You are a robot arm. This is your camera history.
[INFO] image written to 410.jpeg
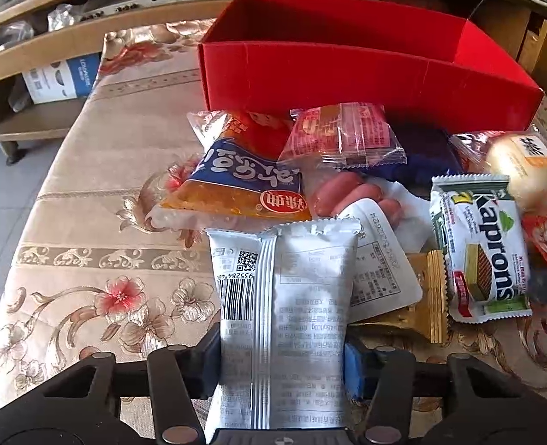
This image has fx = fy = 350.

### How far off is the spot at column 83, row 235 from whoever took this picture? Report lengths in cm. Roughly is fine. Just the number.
20

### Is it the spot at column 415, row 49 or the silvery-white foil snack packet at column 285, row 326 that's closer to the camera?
silvery-white foil snack packet at column 285, row 326

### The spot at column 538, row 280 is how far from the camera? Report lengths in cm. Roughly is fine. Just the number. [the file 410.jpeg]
15

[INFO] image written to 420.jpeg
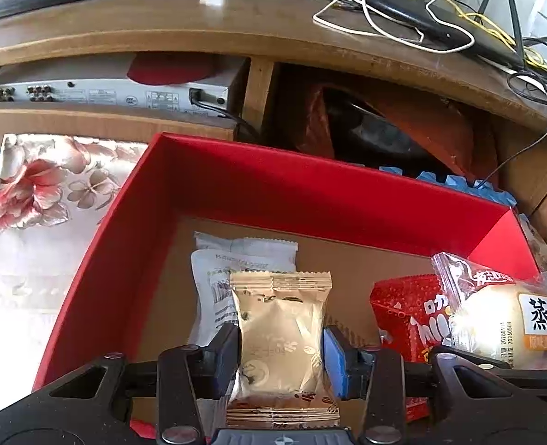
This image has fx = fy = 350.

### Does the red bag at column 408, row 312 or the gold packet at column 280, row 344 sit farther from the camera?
red bag

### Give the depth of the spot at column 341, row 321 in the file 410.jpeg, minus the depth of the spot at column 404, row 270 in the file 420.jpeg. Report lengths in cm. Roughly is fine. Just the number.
-14

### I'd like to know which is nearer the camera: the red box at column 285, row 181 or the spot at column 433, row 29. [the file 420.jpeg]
red box at column 285, row 181

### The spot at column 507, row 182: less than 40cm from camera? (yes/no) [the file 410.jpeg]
Yes.

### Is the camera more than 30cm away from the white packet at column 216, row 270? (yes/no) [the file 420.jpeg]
No.

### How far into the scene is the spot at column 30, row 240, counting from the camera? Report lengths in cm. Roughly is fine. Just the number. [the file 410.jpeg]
20

